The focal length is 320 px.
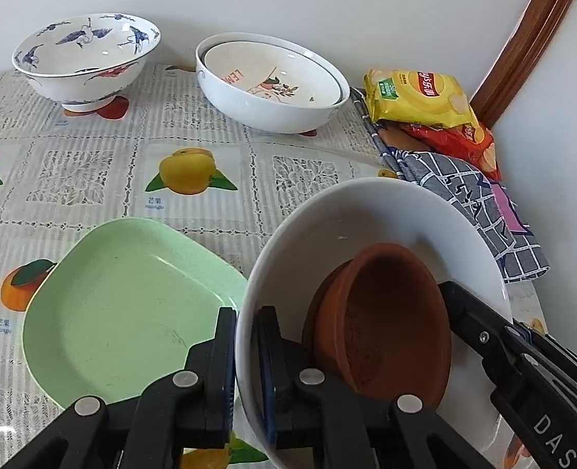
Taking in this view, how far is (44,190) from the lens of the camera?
23.0 cm

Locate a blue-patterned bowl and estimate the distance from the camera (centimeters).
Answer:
(86, 58), 31.4 centimeters

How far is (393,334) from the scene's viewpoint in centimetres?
12.6

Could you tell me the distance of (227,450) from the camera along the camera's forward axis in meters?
0.182

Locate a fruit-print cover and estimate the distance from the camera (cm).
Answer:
(55, 182), 23.9 cm

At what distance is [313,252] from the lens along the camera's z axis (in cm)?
11.7

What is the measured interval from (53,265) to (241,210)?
0.177 m

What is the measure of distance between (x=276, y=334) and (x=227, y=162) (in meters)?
0.254

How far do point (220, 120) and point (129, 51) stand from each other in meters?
0.163

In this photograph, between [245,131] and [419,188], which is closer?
[419,188]

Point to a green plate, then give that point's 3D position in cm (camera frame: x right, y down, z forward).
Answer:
(127, 316), at (-11.1, 5.8, 19.5)

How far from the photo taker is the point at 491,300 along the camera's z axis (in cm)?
12.5

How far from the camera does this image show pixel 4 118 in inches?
9.91

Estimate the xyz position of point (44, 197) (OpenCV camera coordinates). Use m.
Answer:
(-0.221, -0.035, 0.227)

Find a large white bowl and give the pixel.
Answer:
(359, 218)

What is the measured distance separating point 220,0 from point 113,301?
1.361 feet

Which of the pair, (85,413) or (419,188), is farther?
(419,188)

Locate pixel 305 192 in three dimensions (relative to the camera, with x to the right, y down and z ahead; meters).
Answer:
(0.019, -0.045, 0.340)

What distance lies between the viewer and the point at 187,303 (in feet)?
0.708

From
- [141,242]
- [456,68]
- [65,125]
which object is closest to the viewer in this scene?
[141,242]

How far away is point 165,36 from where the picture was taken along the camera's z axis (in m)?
0.374
